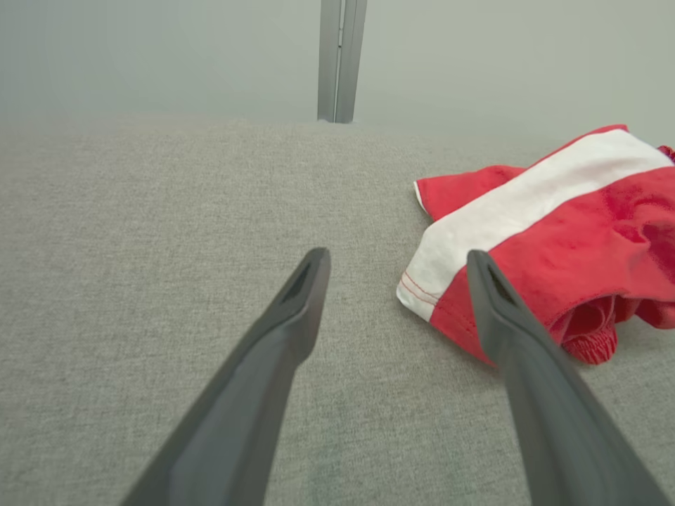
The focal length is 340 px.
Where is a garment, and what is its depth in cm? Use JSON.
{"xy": [594, 227], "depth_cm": 16.5}
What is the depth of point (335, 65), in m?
0.630
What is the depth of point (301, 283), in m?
0.090
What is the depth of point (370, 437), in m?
0.151
